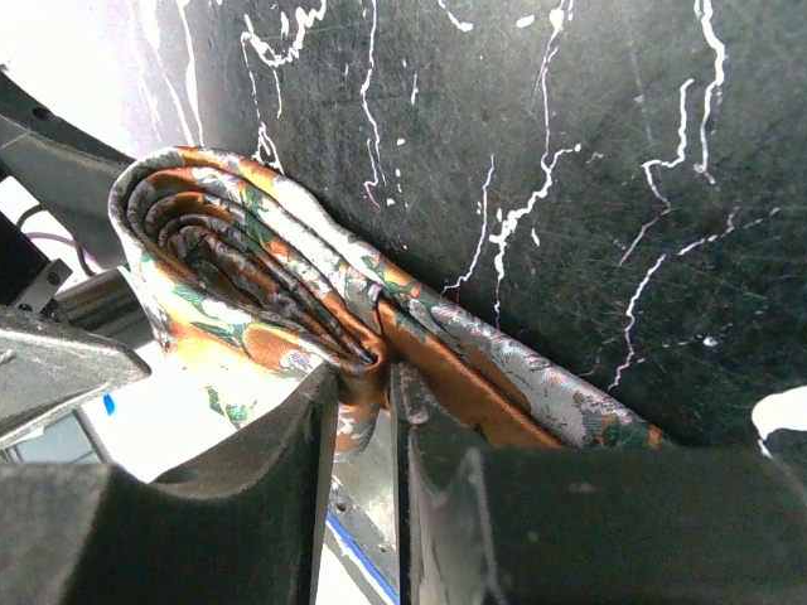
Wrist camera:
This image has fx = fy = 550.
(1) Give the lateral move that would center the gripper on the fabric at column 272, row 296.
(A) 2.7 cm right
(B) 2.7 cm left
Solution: B
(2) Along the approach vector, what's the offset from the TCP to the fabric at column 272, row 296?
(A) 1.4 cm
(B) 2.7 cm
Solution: B
